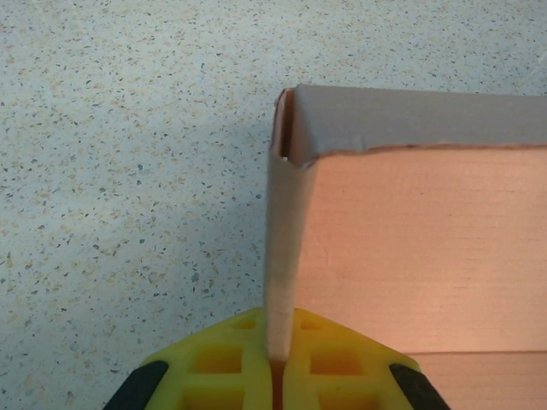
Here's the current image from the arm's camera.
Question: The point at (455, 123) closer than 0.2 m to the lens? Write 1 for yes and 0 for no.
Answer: 1

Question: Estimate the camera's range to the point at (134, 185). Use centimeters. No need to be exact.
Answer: 21 cm

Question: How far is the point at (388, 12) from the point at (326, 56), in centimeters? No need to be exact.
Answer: 9 cm

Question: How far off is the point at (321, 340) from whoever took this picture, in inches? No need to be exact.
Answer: 3 in

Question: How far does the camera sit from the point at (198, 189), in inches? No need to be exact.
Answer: 8 in

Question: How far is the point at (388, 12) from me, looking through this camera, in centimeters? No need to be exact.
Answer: 31 cm

